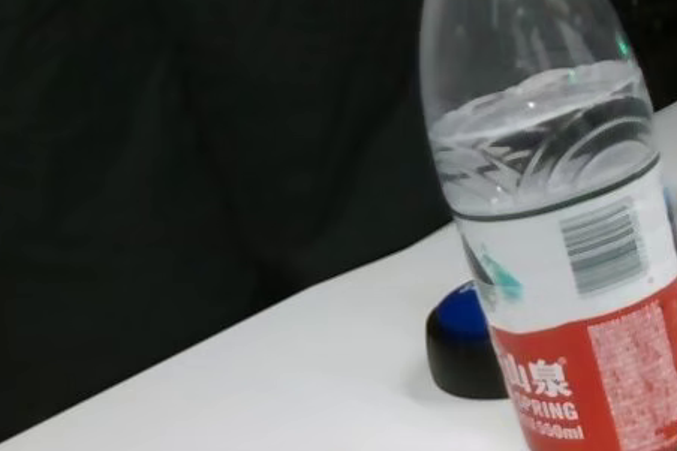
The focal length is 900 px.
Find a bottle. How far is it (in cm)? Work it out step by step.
Pixel: (538, 113)
Edges: (456, 220), (660, 179)
Size in the image = sqrt((660 - 456)^2 + (220 - 179)^2) = 208 px
Physical size: about 5.9 cm
Depth = focal length * physical size / size in the image = 900 * 5.9 / 208 = 25.5 cm
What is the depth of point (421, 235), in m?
0.67
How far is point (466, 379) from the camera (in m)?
0.43
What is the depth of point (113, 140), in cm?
57.6
